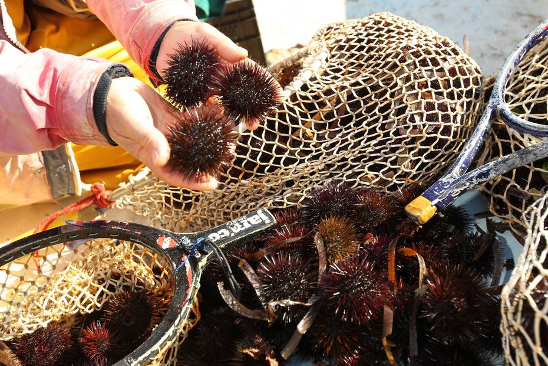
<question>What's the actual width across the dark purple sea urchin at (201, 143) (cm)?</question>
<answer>roughly 7.3 centimetres</answer>
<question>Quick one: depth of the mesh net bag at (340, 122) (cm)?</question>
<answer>roughly 73.2 centimetres</answer>
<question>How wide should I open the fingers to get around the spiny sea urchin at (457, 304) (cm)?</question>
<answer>roughly 7.7 centimetres</answer>
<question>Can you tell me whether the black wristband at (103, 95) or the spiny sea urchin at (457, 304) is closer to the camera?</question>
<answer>the spiny sea urchin</answer>
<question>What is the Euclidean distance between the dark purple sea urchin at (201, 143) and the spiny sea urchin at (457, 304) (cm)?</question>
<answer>roughly 27.7 centimetres</answer>
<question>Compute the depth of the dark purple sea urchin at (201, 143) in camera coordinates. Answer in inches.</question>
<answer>roughly 22.6 inches</answer>
